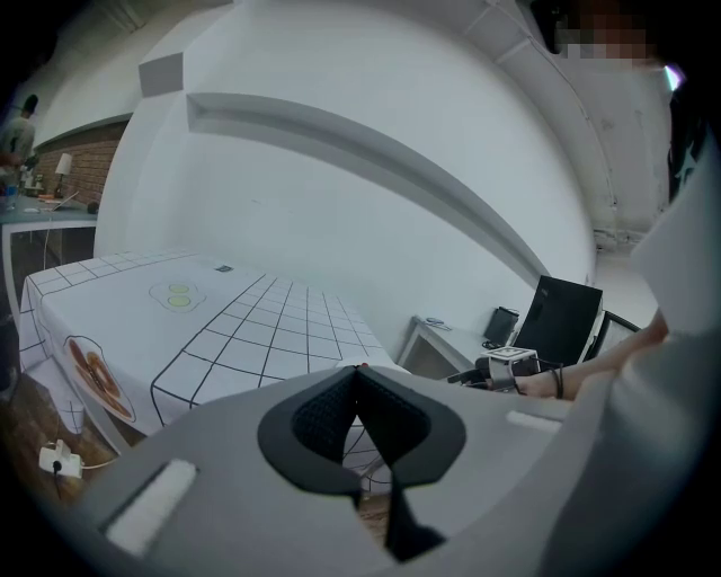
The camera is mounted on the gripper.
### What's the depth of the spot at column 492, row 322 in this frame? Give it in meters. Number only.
1.069

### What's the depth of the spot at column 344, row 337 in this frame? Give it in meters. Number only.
0.381

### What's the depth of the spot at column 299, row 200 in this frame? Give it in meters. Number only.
0.669

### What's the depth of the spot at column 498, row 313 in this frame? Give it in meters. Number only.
1.051

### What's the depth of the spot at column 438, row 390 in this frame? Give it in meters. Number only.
0.074

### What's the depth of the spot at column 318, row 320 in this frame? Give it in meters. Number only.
0.419

